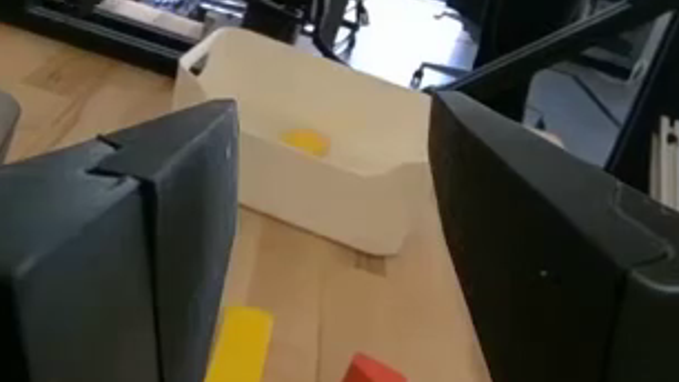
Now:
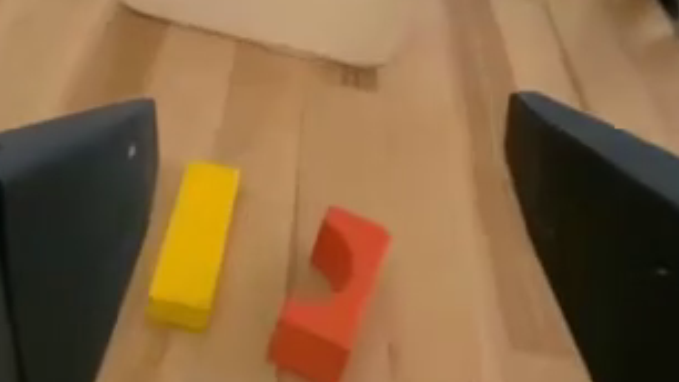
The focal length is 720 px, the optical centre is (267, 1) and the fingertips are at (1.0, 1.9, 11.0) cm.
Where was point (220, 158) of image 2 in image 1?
[255, 305]
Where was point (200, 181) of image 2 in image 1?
[238, 320]
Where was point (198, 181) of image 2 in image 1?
[236, 320]
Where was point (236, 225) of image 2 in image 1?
[267, 365]
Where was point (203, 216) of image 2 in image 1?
[242, 350]
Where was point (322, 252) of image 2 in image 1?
out of view
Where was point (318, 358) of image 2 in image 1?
out of view
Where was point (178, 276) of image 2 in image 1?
out of view
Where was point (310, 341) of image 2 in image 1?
out of view
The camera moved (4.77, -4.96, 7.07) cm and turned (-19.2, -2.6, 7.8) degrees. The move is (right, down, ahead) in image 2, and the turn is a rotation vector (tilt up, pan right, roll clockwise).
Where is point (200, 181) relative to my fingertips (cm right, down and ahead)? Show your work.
Same point in image 1: (238, 320)
Lens distortion: small
Without the rotation = (238, 320) rotated by (19.2, 2.6, -7.8) degrees = (296, 60)
Shift in y = 60 - 181 = -121 px
Pixels from centre = 60 - 1 = 59 px
Depth = (focal length * move down - pixels from centre * move ahead) / shift = (720 * (-4.96) - 59 * 7.07) / (-121) = (-3571.2 - 417.13) / (-121) = -3988.33 / (-121) = 33.0 cm
Right of the camera = (x - centre x) * depth / focal length = (200 - 267) * 33.0 / 720 = -3.1 cm
Down from the camera = (y - centre y) * depth / focal length = (181 - 1) * 33.0 / 720 = 8.2 cm
From the fingertips = (right, down, depth) - fingertips = (-3.1, 8.2, 33.0) - (1.0, 1.9, 11.0) = (-4.1, 6.3, 22.0) cm
Would closing now pinch that exact spot? no
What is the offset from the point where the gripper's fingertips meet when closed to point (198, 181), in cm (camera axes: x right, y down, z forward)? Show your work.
Same point in image 1: (236, 320)
Lens distortion: small
Without the rotation = (236, 320) rotated by (19.2, 2.6, -7.8) degrees = (294, 60)
Shift in y = 60 - 181 = -121 px
Pixels from centre = 60 - 1 = 59 px
Depth = (focal length * move down - pixels from centre * move ahead) / shift = (720 * (-4.96) - 59 * 7.07) / (-121) = (-3571.2 - 417.13) / (-121) = -3988.33 / (-121) = 33.0 cm
Right of the camera = (x - centre x) * depth / focal length = (198 - 267) * 33.0 / 720 = -3.2 cm
Down from the camera = (y - centre y) * depth / focal length = (181 - 1) * 33.0 / 720 = 8.2 cm
From the fingertips = (right, down, depth) - fingertips = (-3.2, 8.2, 33.0) - (1.0, 1.9, 11.0) = (-4.2, 6.3, 22.0) cm
Would closing now pinch that exact spot? no
